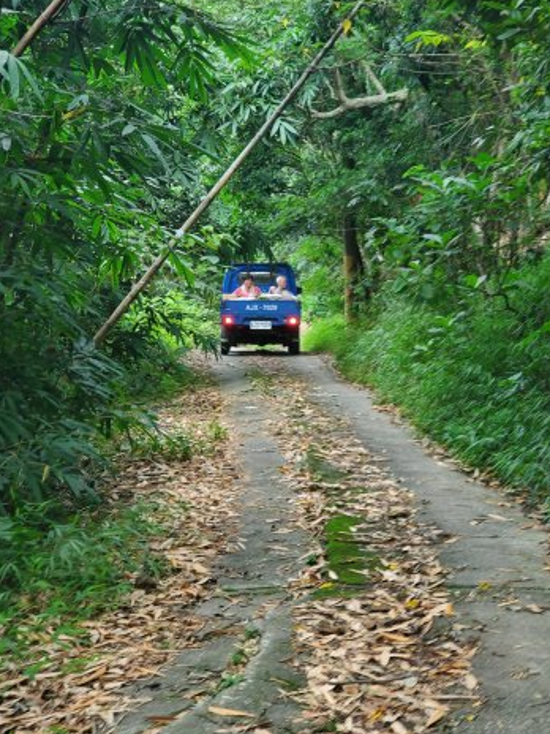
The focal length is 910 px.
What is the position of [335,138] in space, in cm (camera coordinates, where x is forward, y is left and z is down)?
(1561, -105, -394)

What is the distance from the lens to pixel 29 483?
5150mm

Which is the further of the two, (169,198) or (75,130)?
(169,198)

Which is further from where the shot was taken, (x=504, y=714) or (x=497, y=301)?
(x=497, y=301)

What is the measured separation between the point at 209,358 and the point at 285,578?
1287 cm

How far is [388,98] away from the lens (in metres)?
13.4

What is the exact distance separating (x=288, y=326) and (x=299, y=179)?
2.94 metres

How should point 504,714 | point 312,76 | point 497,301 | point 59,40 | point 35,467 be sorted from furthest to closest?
point 312,76
point 497,301
point 59,40
point 35,467
point 504,714

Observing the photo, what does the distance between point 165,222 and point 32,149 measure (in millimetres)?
8430

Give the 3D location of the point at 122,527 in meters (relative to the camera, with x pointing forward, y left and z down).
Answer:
(5.49, 0.91, 0.96)

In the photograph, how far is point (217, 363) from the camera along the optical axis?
1666cm

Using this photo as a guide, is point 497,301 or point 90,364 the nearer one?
point 90,364

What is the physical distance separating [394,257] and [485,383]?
1360mm

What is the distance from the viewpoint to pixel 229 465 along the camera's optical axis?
7659 mm

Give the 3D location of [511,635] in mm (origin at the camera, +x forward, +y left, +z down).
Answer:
(3761, -973, 1103)

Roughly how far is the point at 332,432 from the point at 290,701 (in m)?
5.26

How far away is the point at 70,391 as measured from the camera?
21.8 feet

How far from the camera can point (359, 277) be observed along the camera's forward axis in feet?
55.9

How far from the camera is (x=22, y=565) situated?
4893 mm

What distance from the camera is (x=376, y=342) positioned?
1295 centimetres

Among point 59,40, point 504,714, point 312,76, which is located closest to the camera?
point 504,714

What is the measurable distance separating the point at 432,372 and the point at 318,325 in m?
13.0

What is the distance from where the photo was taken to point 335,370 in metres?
15.0
